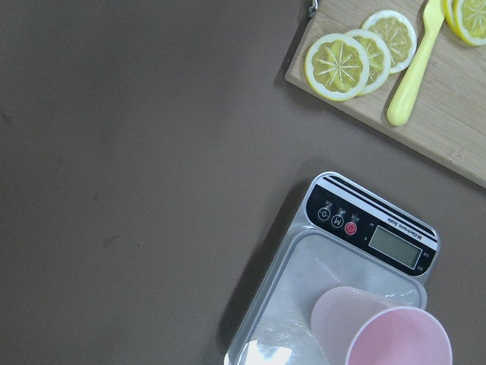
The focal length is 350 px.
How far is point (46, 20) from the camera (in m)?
0.291
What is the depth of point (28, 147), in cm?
29.1
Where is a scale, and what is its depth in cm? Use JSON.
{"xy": [348, 237], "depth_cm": 32.2}
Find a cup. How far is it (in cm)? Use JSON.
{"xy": [360, 327], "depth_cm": 21.9}
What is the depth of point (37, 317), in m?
0.295
